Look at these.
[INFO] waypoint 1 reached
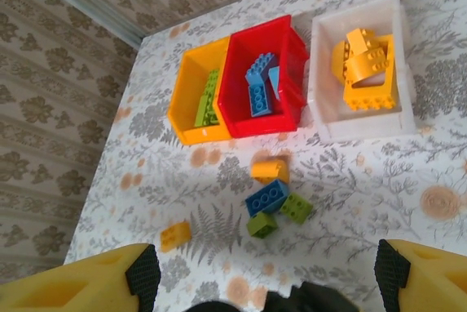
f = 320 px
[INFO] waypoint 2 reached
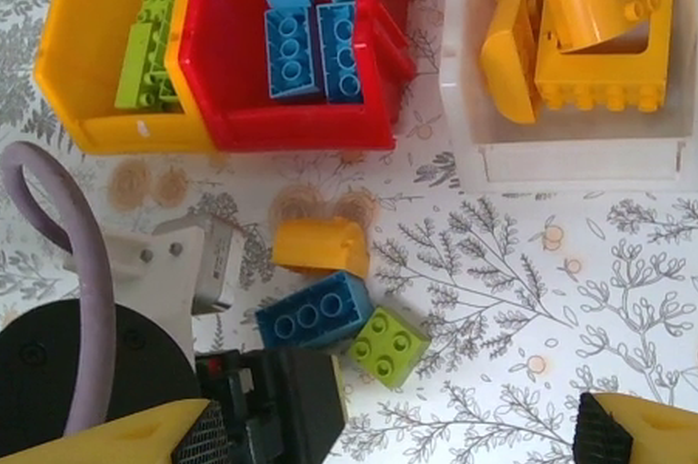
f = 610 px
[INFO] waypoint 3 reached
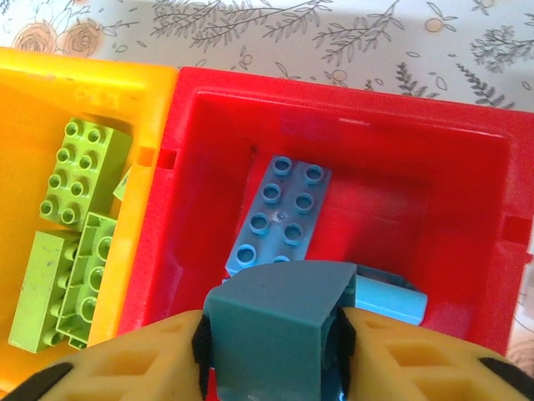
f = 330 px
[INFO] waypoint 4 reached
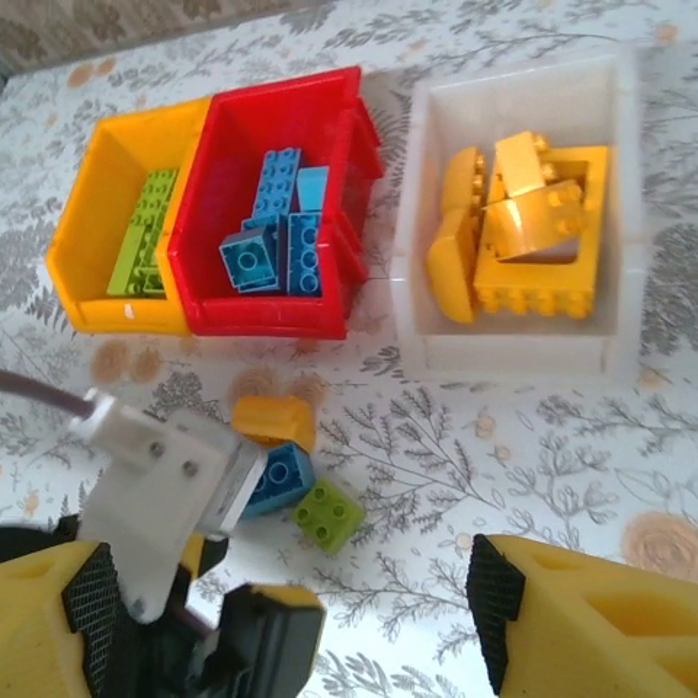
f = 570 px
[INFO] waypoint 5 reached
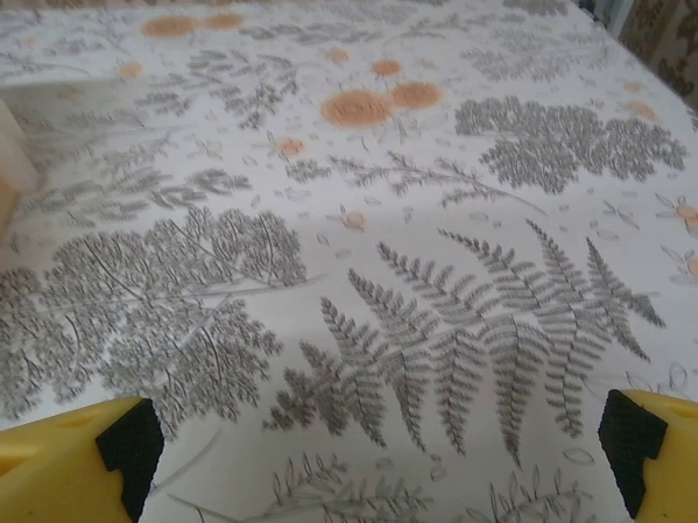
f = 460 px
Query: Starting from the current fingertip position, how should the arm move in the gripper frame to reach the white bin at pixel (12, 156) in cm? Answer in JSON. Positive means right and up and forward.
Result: {"right_cm": -16.4, "up_cm": 2.1, "forward_cm": 13.2}
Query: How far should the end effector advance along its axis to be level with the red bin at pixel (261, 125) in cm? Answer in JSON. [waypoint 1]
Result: {"result_cm": 38.5}
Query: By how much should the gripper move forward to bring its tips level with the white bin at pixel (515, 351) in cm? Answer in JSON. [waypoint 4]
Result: {"result_cm": 20.5}
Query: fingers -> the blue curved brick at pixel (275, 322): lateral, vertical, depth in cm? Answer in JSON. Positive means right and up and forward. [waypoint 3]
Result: {"right_cm": 0.0, "up_cm": 1.6, "forward_cm": -1.5}
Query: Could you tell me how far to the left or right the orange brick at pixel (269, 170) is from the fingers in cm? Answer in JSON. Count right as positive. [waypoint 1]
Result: {"right_cm": 1.0}
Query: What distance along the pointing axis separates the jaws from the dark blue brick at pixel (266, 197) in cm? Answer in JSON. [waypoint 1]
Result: {"result_cm": 31.5}
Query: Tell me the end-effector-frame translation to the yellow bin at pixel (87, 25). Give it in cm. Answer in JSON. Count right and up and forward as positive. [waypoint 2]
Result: {"right_cm": -21.3, "up_cm": 0.1, "forward_cm": 36.5}
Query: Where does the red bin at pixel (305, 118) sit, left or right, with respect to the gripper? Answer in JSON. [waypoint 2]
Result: {"result": "left"}
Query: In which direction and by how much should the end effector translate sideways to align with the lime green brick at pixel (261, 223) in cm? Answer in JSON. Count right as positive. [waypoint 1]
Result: {"right_cm": -0.2}
